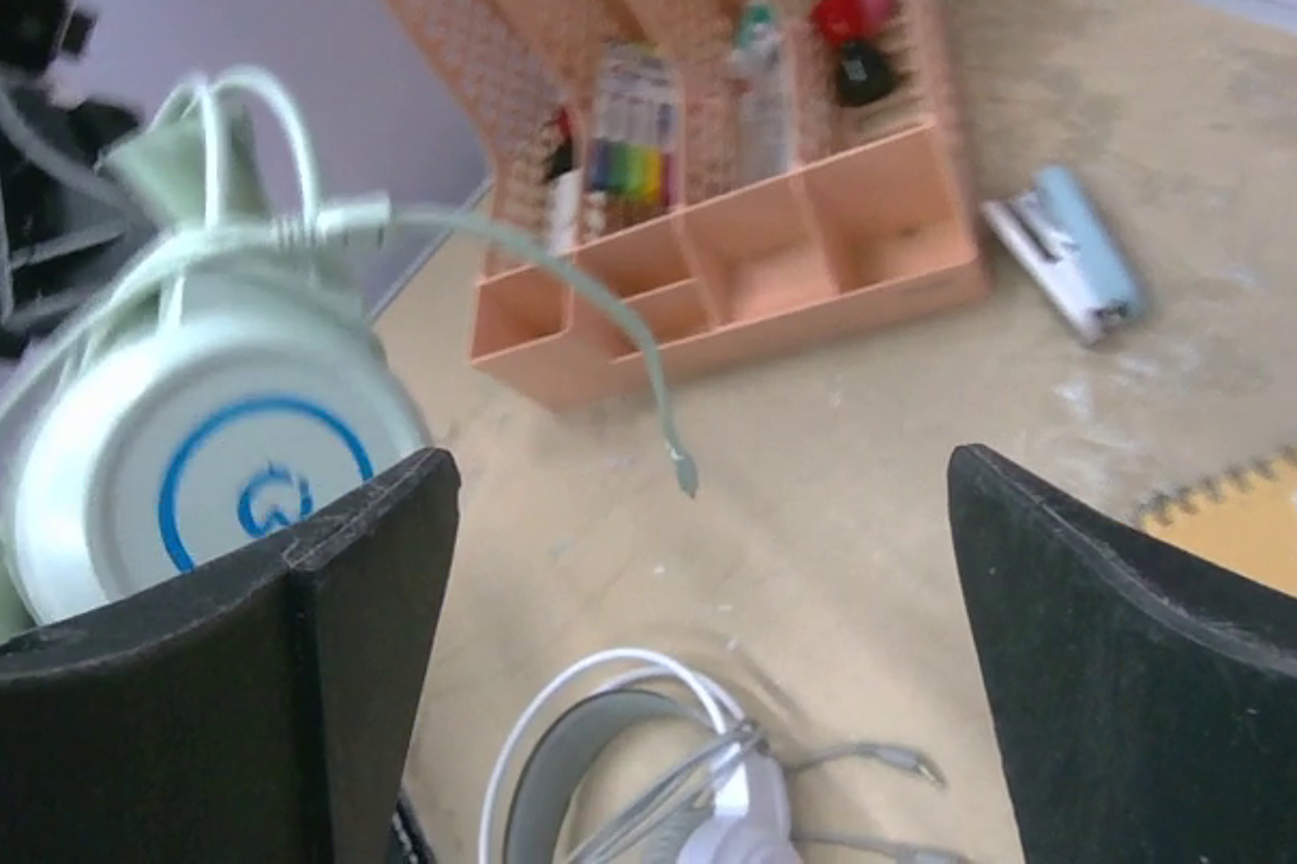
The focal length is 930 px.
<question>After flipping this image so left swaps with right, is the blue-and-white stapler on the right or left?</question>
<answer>left</answer>
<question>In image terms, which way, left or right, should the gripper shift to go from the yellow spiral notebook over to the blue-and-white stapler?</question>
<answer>left</answer>
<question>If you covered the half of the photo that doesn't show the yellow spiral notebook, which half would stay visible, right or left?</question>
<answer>right</answer>
